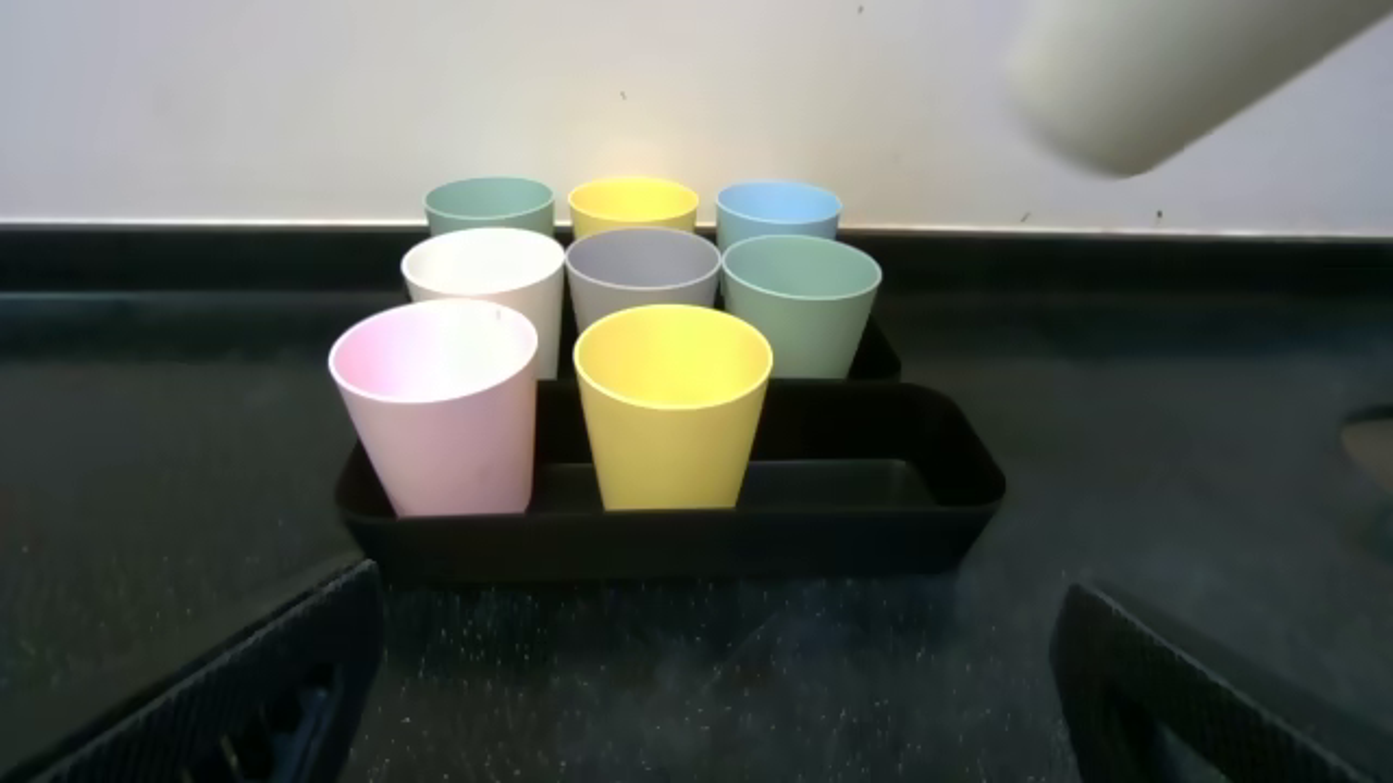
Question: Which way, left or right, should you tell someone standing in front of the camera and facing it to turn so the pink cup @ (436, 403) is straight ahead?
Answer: right

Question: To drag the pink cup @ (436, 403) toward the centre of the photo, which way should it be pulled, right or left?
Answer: right

